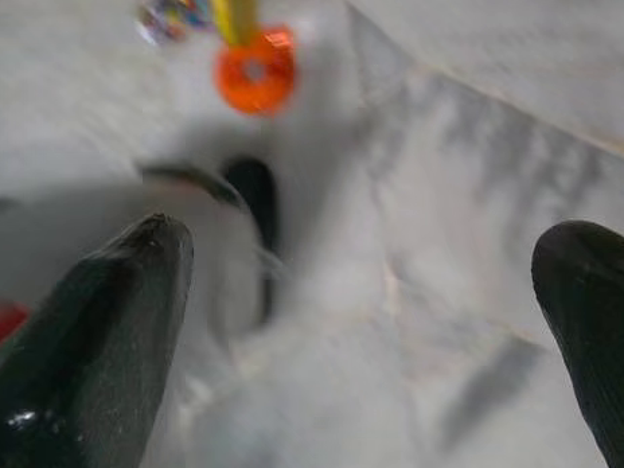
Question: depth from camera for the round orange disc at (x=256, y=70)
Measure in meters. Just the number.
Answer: 0.580

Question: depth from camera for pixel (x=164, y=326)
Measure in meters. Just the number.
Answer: 0.089

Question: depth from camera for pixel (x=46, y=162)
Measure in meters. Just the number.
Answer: 0.617

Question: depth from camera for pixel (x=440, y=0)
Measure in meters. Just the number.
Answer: 0.597

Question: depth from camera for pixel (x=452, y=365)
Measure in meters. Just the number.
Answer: 0.656

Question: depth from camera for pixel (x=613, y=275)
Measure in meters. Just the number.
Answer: 0.076

